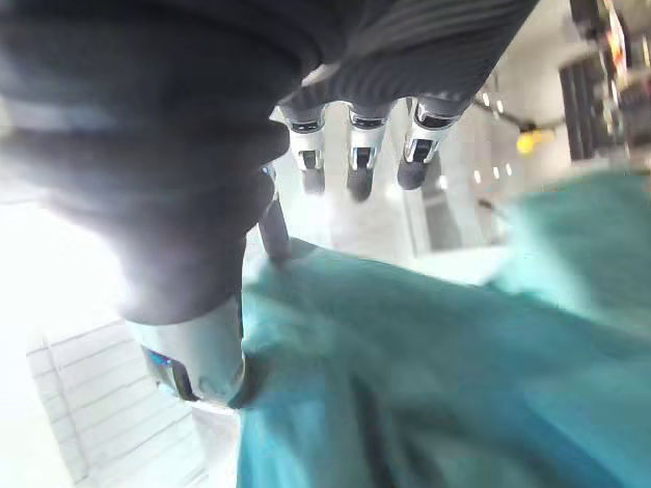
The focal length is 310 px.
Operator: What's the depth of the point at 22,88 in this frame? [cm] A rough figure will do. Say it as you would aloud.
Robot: Four centimetres.
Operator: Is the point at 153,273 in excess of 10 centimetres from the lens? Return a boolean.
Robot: False
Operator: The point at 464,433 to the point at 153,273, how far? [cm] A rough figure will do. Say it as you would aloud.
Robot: Eleven centimetres.
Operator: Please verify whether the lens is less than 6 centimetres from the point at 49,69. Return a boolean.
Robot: True
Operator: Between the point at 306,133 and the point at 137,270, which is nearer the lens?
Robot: The point at 137,270.
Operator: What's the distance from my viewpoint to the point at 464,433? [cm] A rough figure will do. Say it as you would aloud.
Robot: Ten centimetres.
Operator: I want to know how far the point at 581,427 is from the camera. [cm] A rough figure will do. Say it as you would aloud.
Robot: Ten centimetres.
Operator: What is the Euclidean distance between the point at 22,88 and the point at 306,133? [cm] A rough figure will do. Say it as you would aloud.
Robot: Twelve centimetres.
